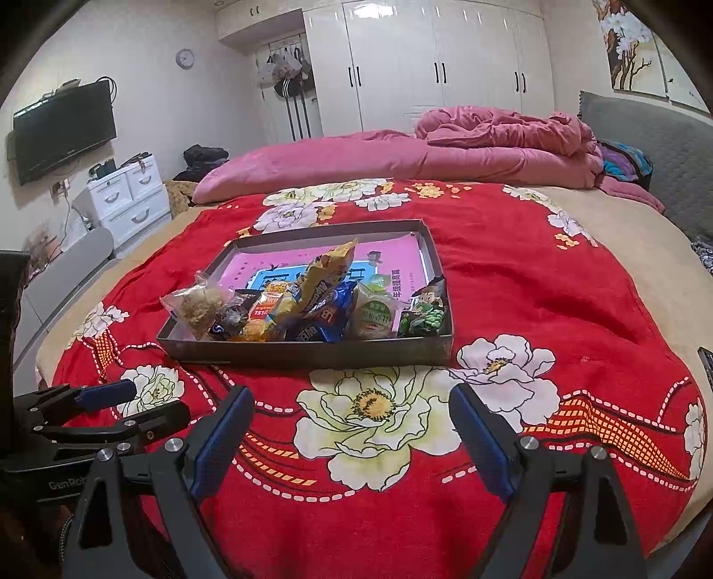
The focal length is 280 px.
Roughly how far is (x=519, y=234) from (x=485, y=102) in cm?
254.0

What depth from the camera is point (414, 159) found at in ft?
2.087

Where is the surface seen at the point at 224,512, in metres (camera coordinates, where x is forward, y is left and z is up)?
(0.135, 0.089, -0.138)

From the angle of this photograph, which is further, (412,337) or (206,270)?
(206,270)

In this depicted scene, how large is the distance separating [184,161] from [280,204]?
2.052 m

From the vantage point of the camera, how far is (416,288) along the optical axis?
0.294 meters

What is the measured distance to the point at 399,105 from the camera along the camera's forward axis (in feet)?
6.543

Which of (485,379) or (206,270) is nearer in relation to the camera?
(485,379)

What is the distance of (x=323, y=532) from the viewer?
12.7 cm

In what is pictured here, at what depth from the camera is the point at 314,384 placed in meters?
0.220

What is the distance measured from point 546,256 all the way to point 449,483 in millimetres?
304

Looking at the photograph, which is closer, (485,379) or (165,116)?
(485,379)

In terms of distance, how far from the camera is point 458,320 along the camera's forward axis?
248 mm

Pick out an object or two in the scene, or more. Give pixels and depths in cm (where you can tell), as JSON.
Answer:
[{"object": "green packet", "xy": [424, 316], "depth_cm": 21.1}, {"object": "rumpled pink duvet", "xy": [446, 152], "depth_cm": 62.1}, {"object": "dark blue packet", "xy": [325, 321], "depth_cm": 21.7}, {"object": "tall yellow packet", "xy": [328, 272], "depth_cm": 19.5}, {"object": "television", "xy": [63, 129]}]

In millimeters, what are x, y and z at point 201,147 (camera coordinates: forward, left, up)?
(1793, 1327, 1432)

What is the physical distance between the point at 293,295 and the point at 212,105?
9.787 ft

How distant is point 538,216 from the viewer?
0.384 meters

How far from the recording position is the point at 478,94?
174.0 cm
